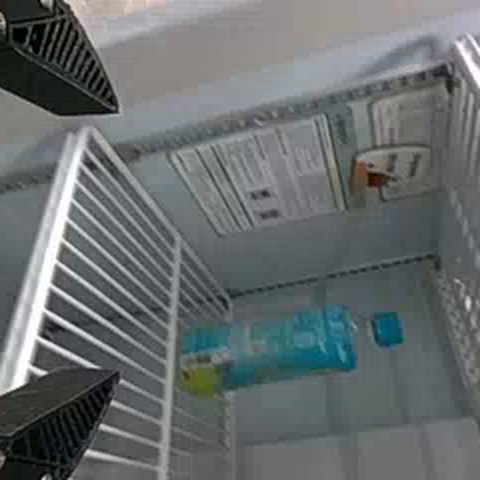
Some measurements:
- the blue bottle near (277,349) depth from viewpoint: 38 centimeters
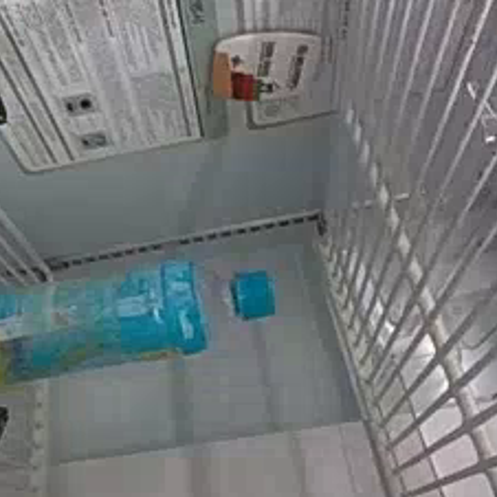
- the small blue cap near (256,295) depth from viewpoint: 29 centimeters
